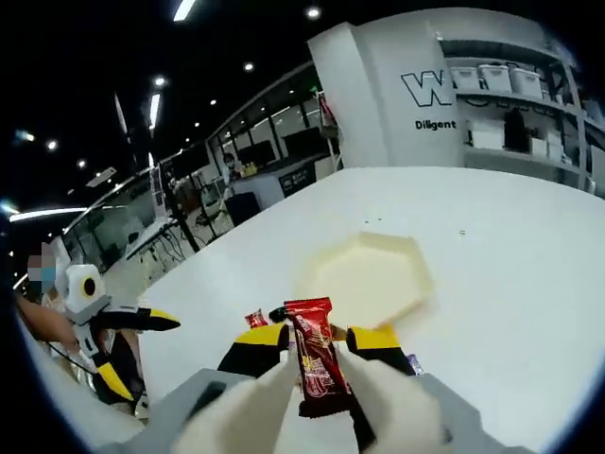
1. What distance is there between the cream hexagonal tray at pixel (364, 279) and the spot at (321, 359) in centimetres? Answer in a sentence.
The vector from the cream hexagonal tray at pixel (364, 279) to the spot at (321, 359) has a length of 21.0 cm.
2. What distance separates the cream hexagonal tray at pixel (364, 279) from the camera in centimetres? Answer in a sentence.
Looking through the camera, the cream hexagonal tray at pixel (364, 279) is about 30.5 cm away.
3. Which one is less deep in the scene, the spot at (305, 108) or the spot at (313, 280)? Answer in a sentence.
Depth-wise, of the spot at (305, 108) and the spot at (313, 280), the nearer is the spot at (313, 280).
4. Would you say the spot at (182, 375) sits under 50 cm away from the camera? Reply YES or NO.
YES
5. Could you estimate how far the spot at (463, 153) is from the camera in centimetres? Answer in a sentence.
The spot at (463, 153) has a depth from the camera of 143.6 cm.
